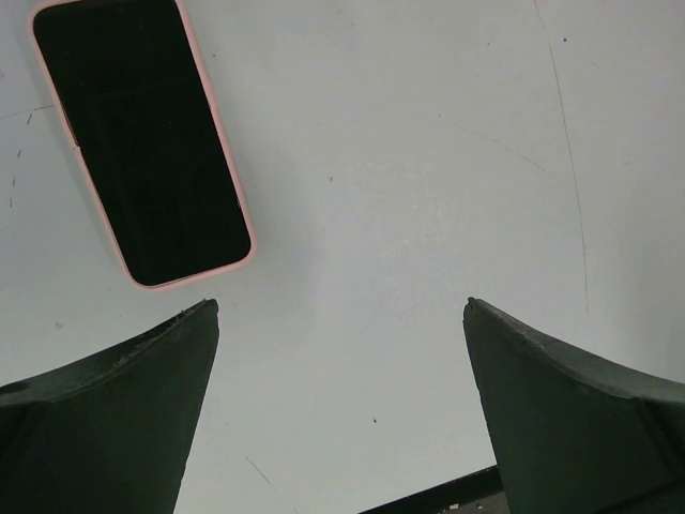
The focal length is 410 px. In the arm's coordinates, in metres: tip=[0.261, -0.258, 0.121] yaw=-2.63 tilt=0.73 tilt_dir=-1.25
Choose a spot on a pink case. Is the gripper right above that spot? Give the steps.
Pink case: at (146, 139)
Spot straight below the gripper: (312, 253)
Error right in the image ≈ -0.088 m
Error up in the image ≈ 0.066 m
Image right, in the arm's axes = (cos(yaw), sin(yaw)) = (cos(-2.63), sin(-2.63)) = (-0.872, -0.490)
Image up, in the arm's axes = (-sin(yaw), cos(yaw)) = (0.490, -0.872)
Move = error right · image right + error up · image up = -0.088 · (-0.872, -0.490) + 0.066 · (0.490, -0.872) = (0.109, -0.014) m
Goal = tip + move = (0.261, -0.258) + (0.109, -0.014) = (0.370, -0.272) m
Distance to move = √(0.109² + (-0.014)²) = 0.110 m
Lined up (within 0.02 m)? 0.110 ≥ 0.02, so no
